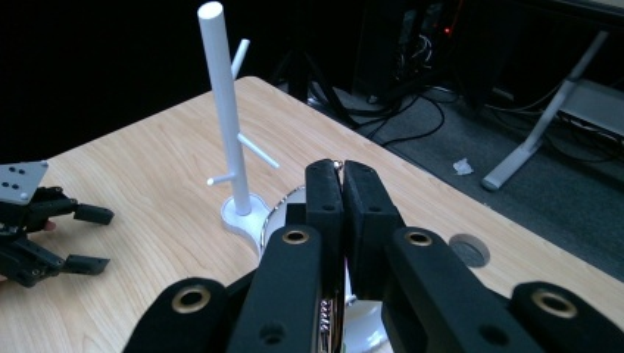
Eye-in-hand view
Is point (180, 225) farther from the camera than point (281, 212)?
Answer:
Yes.
How far off is point (59, 190) from whoever took this picture? (Unit: mm)
Answer:
I'd say 380 millimeters.
Estimate the distance from the camera to point (278, 97). (Unit: mm)
Answer:
643 millimeters or so.
Estimate the camera's range to point (349, 318). (Unit: mm)
Answer:
278 millimeters.
depth of point (412, 211)
(Unit: mm)
Answer:
Point (412, 211) sits about 441 millimeters away.
How far from the camera would you say point (384, 219) is? (Unit: mm)
Answer:
The depth is 77 millimeters.
What's the distance between point (349, 318) and point (412, 211)? (Unit: mm)
Answer:
approx 208 millimeters
